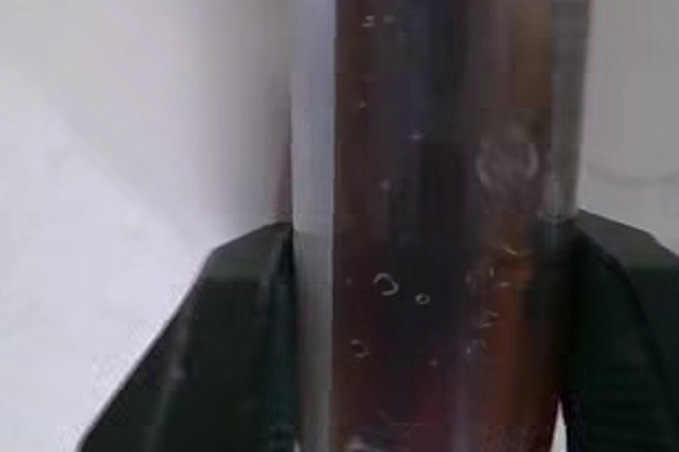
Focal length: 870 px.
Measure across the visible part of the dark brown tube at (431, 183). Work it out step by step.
True size ≈ 2.6 cm
Endpoints: (296, 183), (574, 183)
Size in pixels = 574 − 296 = 278 px
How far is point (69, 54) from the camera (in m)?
0.103
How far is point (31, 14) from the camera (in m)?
0.102
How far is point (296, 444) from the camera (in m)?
0.087
